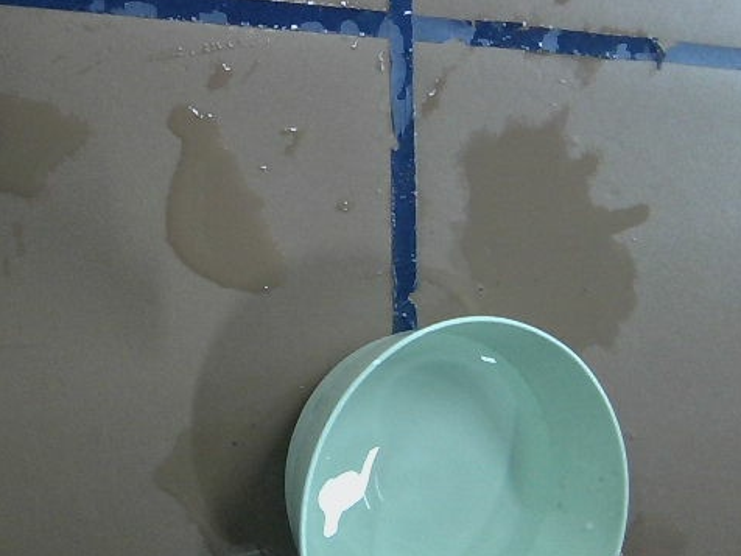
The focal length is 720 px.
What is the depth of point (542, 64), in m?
0.29
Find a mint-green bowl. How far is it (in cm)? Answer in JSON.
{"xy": [456, 457], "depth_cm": 26.3}
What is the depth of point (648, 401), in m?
0.30
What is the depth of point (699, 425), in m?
0.31
